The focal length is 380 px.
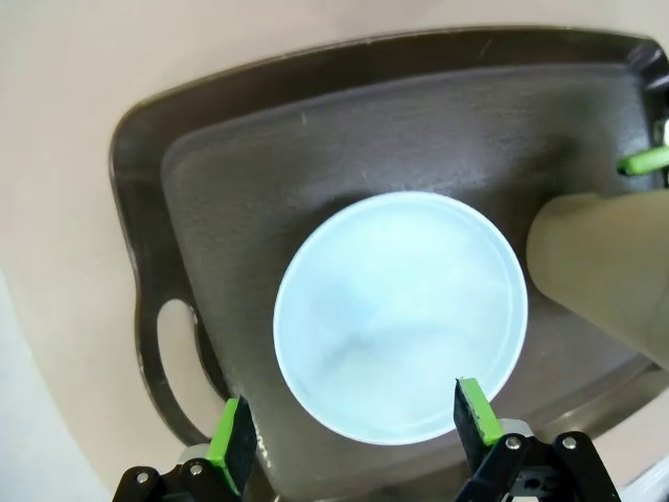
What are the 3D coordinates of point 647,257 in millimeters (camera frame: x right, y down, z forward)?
(130, 0, 117)

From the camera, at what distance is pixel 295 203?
0.191 metres

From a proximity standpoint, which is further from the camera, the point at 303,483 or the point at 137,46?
the point at 303,483

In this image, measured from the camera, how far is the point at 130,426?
19.9 centimetres

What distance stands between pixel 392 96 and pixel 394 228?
0.229 ft

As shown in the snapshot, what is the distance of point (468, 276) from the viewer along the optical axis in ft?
0.639

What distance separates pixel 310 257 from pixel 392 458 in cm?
15.1

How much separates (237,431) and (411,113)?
16.9cm

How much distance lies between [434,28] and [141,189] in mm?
181

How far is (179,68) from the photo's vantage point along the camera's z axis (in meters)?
0.167

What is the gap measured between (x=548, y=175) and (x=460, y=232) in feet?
0.276

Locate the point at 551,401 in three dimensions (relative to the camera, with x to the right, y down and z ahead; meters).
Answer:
(0.173, 0.111, 0.247)

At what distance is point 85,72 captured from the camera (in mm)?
157

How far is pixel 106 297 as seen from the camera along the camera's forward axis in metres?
0.183

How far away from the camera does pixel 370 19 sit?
17.7cm

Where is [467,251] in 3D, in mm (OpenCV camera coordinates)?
(73, -4, 191)

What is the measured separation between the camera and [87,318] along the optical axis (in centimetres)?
18.3

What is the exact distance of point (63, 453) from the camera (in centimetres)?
19.4

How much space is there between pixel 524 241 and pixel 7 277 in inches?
12.56
